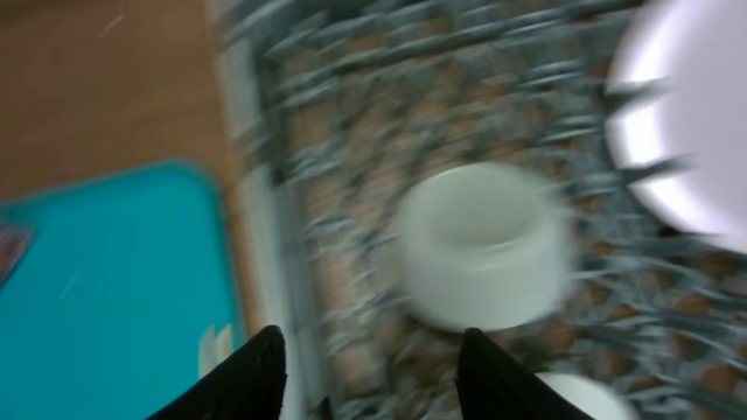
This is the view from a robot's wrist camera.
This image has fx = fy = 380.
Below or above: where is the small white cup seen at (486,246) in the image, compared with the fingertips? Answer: Above.
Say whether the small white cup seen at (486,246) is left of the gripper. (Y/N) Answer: N.
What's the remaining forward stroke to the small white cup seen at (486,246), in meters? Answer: Roughly 0.105 m.
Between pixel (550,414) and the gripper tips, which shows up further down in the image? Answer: Pixel (550,414).
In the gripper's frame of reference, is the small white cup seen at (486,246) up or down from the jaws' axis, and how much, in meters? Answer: Down 0.032 m.
